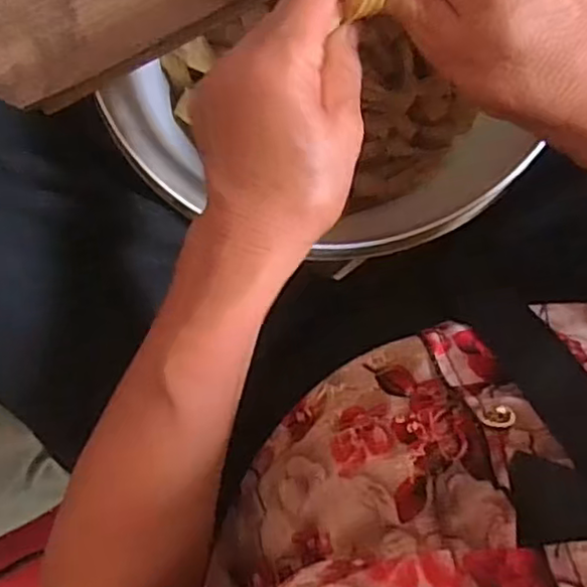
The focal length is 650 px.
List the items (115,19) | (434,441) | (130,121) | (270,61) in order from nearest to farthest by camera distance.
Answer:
(270,61)
(434,441)
(115,19)
(130,121)

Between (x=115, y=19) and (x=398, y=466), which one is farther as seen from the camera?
(x=115, y=19)

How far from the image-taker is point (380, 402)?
31.5 cm

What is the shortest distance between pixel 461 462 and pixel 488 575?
0.205ft

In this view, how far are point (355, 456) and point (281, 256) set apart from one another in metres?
0.10

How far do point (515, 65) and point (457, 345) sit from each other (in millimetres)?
128

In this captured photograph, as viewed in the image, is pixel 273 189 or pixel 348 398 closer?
pixel 273 189

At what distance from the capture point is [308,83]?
0.26 metres

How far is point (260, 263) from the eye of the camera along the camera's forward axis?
0.904ft

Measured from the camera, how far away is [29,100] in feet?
1.18

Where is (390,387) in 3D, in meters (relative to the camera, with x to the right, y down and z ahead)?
(0.044, 0.042, 0.316)

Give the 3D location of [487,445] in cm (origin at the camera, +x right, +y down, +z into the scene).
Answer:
(7.7, 6.0, 28.0)

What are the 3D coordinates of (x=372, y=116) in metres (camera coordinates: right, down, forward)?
(0.067, -0.151, 0.550)

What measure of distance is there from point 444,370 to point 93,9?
0.905 feet

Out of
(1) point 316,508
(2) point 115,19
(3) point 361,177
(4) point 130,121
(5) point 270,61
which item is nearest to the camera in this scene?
(5) point 270,61

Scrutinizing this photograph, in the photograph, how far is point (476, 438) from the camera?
0.28m

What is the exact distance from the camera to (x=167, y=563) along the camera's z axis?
0.28 m

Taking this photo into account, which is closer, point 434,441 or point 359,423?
point 434,441

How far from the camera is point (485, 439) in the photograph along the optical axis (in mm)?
280

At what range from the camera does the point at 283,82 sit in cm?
25.3

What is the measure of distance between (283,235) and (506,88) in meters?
0.11

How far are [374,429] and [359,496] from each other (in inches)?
1.14

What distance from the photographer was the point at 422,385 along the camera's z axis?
309 mm
